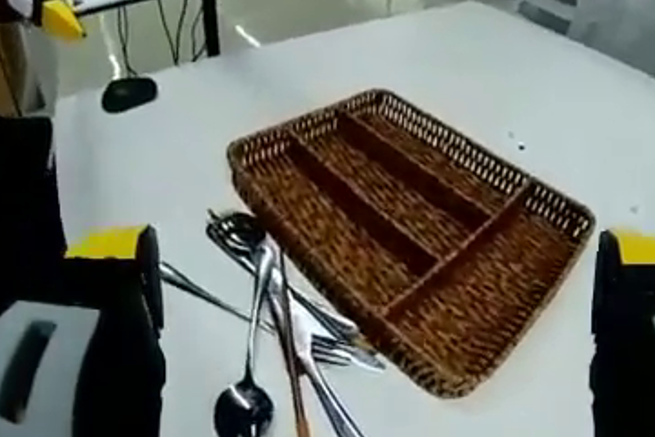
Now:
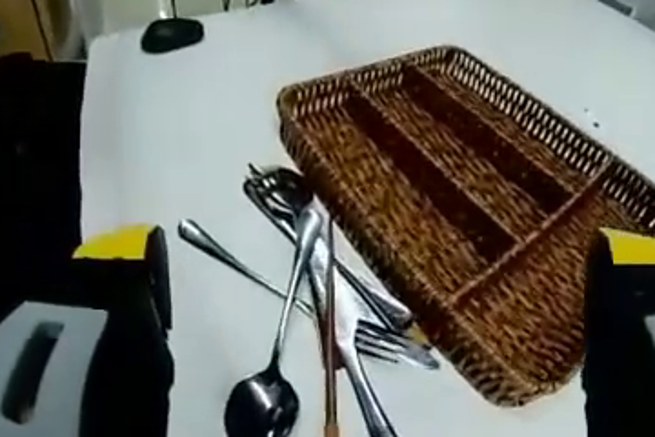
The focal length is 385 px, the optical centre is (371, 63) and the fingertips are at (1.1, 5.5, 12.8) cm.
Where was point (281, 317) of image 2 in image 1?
[249, 336]
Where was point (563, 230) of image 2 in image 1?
[488, 247]
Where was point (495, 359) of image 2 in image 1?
[424, 357]
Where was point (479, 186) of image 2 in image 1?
[409, 214]
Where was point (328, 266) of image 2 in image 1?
[283, 292]
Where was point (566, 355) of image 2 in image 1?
[497, 353]
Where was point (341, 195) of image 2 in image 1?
[287, 233]
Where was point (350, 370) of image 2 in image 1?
[310, 375]
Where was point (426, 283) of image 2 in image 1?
[362, 299]
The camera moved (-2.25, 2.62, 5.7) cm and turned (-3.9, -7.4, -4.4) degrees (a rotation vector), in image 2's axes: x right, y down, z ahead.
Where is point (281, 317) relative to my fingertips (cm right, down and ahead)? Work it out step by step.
In image 1: (249, 336)
Lens distortion: too large to triangulate
Depth by eye: about 22.6 cm
Right of the camera: about -6.4 cm
Down from the camera: about 18.1 cm
Offset = (right, down, depth) - fingertips = (-6.4, 18.1, 22.6) - (1.1, 5.5, 12.8) = (-7.5, 12.6, 9.8) cm
Would closing now pinch that exact spot? no
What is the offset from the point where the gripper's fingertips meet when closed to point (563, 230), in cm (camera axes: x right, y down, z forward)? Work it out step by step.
In image 1: (488, 247)
Lens distortion: too large to triangulate
Depth by eye: about 30.6 cm
Right of the camera: about 18.1 cm
Down from the camera: about 15.7 cm
Offset = (right, down, depth) - fingertips = (18.1, 15.7, 30.6) - (1.1, 5.5, 12.8) = (17.0, 10.2, 17.8) cm
Would closing now pinch that exact spot? no
